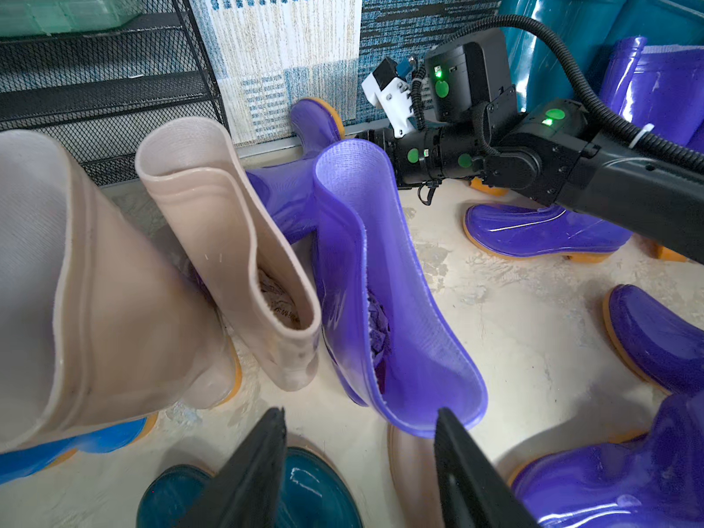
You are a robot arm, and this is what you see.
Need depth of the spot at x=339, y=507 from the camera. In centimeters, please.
30 centimeters.
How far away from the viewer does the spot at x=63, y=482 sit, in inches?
13 inches.
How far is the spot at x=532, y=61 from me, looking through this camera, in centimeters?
38 centimeters.
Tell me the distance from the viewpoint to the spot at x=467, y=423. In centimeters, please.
13 centimeters.
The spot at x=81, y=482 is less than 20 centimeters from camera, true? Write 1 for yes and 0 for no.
0
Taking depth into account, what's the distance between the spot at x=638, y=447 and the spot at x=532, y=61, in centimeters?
45 centimeters.
